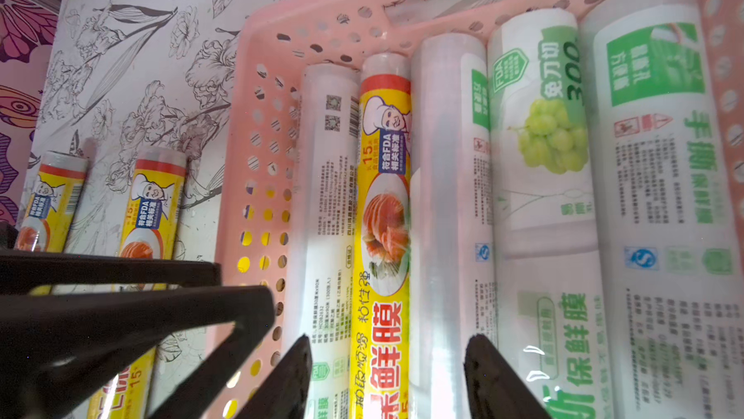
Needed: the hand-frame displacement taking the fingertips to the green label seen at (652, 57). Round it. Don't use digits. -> right: twelve centimetres / up: eight centimetres / forward: seven centimetres
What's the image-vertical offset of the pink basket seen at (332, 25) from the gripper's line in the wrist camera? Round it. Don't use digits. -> up: ten centimetres
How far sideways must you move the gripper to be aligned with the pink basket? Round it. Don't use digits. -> left: four centimetres
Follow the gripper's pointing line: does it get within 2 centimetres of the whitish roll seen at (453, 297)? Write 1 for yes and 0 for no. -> 0
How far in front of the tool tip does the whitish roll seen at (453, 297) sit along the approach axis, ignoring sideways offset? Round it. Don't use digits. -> four centimetres
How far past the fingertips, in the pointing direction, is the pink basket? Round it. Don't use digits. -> thirteen centimetres
